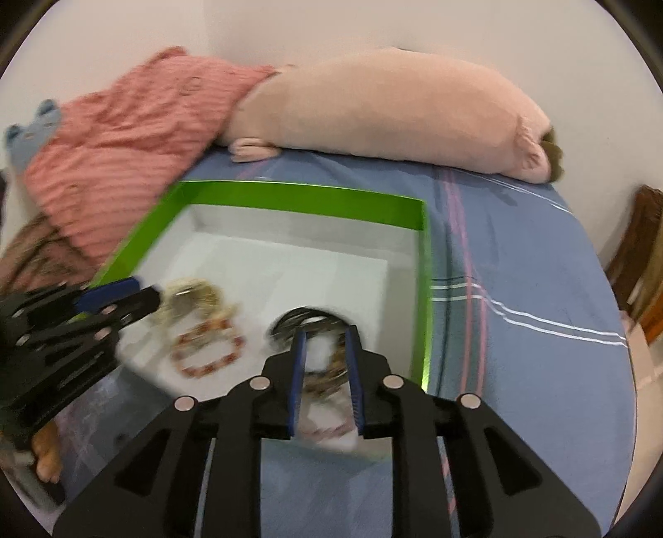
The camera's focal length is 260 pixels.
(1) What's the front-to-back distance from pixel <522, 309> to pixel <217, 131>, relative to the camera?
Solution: approximately 20.7 cm
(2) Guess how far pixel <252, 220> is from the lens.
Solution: approximately 28.1 cm
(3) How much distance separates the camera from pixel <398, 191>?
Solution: approximately 35.0 cm
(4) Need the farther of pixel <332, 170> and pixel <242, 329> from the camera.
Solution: pixel <332, 170>
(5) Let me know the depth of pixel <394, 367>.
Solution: approximately 19.0 cm
